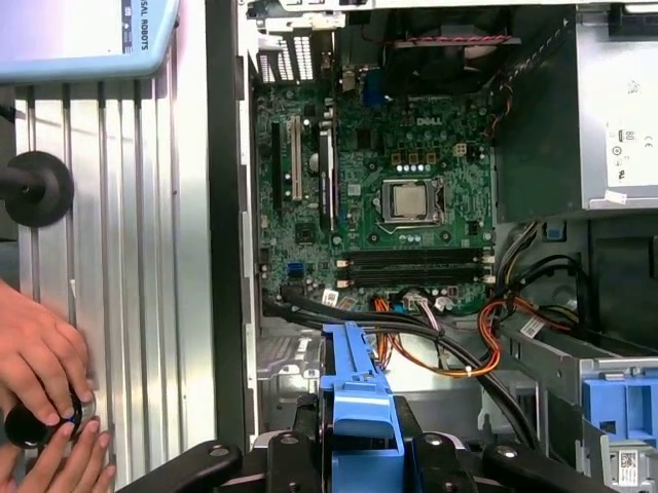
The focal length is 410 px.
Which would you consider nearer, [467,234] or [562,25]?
[562,25]

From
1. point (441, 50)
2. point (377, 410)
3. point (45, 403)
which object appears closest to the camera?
point (377, 410)

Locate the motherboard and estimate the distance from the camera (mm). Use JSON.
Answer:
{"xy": [350, 155], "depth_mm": 424}

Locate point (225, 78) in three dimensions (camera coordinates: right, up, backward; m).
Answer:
(-0.069, 0.116, -0.271)

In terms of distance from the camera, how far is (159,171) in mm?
445

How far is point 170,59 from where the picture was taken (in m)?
0.442

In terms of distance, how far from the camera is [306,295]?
16.45 inches

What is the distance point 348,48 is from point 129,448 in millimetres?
470

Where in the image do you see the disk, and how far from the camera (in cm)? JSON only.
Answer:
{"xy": [361, 411], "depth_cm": 11.9}

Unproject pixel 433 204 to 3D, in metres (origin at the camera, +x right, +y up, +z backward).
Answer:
(0.106, 0.048, -0.416)

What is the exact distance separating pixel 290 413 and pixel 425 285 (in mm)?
199

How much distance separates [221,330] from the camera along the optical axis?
0.881 feet

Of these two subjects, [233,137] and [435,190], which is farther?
[435,190]

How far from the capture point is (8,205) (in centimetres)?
43.3

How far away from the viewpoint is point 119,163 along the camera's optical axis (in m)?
0.445

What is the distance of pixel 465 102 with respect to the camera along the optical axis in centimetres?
42.3

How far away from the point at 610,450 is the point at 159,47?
1.677 feet

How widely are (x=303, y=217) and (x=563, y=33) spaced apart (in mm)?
267

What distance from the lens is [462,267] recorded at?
41.9 cm
